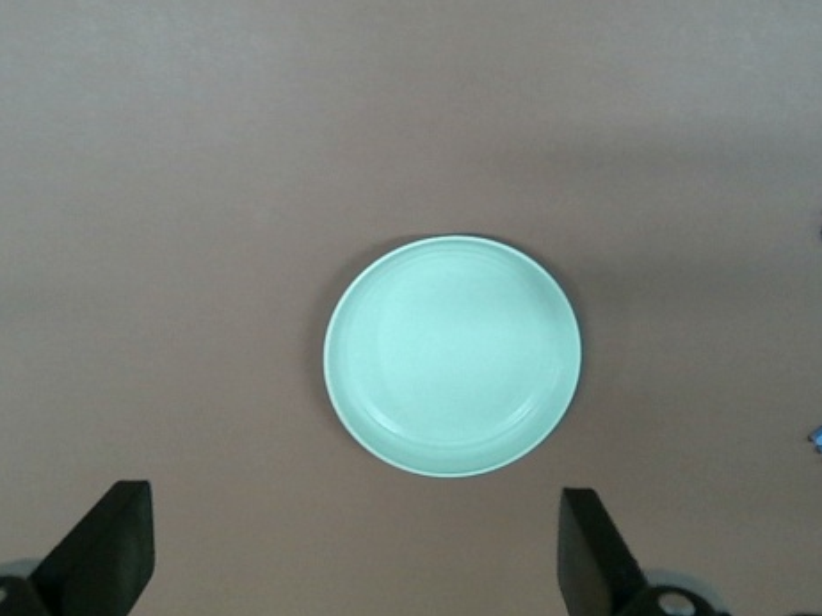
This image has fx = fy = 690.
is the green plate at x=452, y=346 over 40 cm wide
Nope.
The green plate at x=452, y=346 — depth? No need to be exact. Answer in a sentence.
The camera sees the green plate at x=452, y=346 at a depth of 56 cm.
